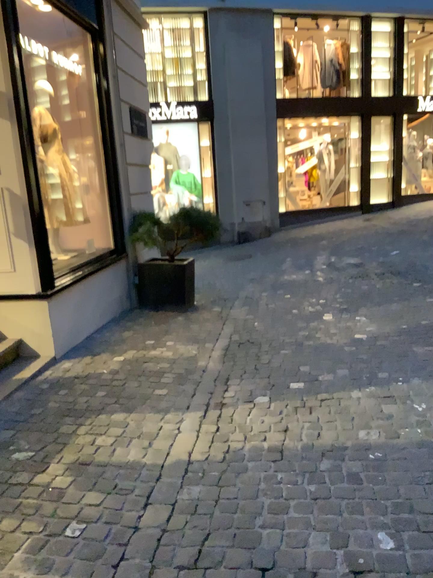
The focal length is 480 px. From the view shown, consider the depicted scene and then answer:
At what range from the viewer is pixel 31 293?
4051mm

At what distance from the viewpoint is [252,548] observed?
1.82 m

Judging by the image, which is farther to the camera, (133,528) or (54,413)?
(54,413)

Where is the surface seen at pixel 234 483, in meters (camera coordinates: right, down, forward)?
(0.09, 0.94, 2.26)

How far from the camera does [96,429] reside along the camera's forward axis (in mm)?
2854

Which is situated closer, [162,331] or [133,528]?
[133,528]

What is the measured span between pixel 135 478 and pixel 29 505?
1.60ft

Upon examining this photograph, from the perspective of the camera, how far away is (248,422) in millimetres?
2869

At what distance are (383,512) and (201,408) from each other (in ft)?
4.70

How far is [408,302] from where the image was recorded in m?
4.95

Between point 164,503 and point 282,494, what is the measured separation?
1.72 feet

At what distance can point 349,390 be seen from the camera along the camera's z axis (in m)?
3.11

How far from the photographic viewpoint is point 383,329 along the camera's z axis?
13.9ft

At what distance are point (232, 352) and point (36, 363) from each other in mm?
1643

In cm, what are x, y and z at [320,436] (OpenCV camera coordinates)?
(56, 82, 259)

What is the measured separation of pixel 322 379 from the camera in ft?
11.0

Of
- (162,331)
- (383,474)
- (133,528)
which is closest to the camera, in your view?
(133,528)

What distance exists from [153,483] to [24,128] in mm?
2919

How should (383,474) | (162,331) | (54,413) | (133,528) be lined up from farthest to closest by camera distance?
(162,331) → (54,413) → (383,474) → (133,528)

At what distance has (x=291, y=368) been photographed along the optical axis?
366cm

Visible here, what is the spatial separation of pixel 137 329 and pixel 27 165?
1909 millimetres

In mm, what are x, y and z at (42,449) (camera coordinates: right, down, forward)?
(-942, 908, 2625)
